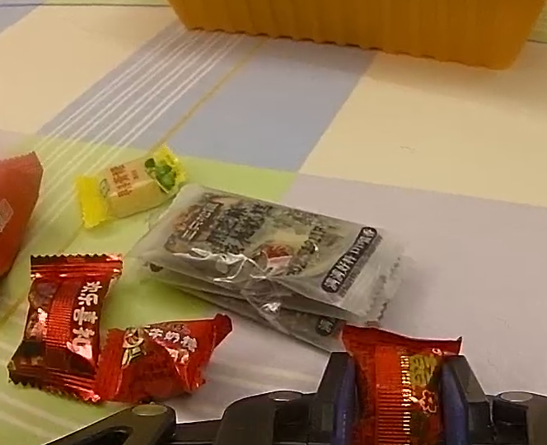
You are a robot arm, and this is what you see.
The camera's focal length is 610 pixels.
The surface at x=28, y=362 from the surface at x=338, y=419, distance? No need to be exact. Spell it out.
twelve centimetres
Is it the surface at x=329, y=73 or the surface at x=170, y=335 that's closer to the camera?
the surface at x=170, y=335
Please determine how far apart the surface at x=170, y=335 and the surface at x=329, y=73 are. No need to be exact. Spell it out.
twenty centimetres
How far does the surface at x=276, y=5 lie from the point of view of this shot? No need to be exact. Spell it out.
thirty-five centimetres
